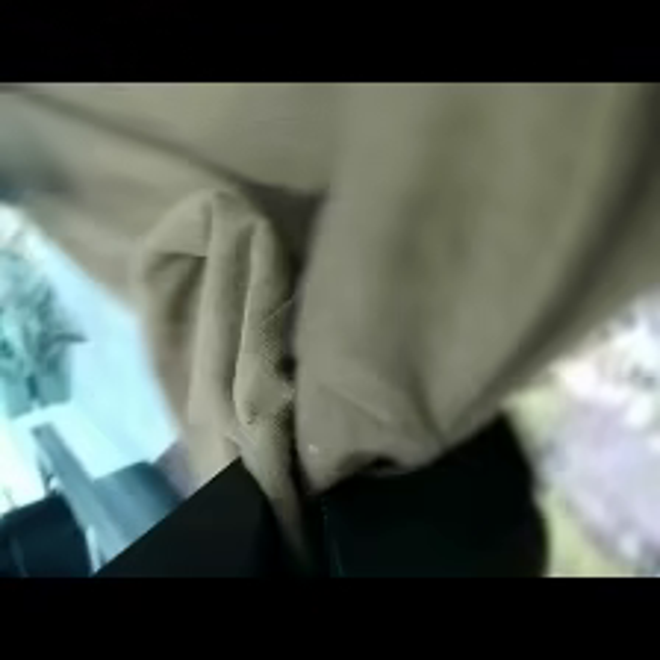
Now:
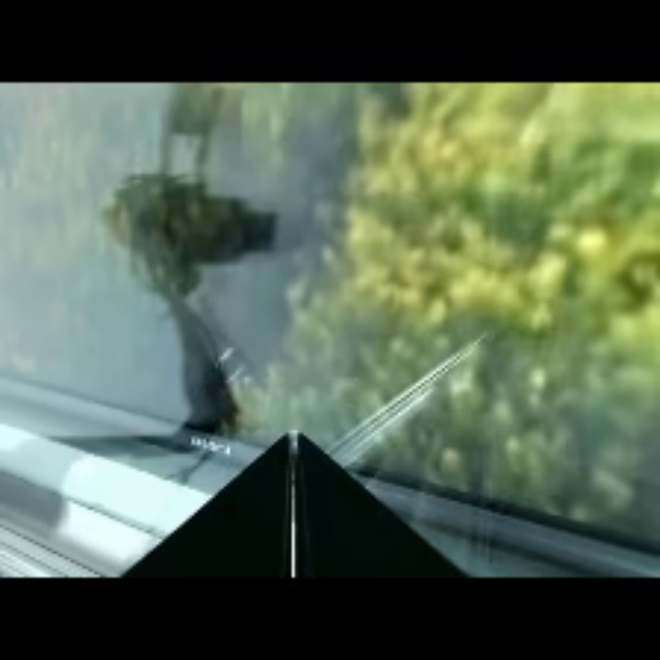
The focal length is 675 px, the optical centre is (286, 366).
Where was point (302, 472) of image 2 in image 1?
on the gripper
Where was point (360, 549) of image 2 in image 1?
on the gripper
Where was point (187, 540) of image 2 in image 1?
on the gripper
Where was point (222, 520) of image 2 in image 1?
on the gripper
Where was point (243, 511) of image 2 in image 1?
on the gripper
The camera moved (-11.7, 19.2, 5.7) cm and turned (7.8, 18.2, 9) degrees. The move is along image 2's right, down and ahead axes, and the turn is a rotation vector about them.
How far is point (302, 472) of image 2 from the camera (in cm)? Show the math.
Match in image 1: it moves with the camera, so can't triangulate
Estimated depth ≈ 14.3 cm
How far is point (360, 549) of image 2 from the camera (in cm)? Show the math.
Match in image 1: it moves with the camera, so can't triangulate
Estimated depth ≈ 10.7 cm
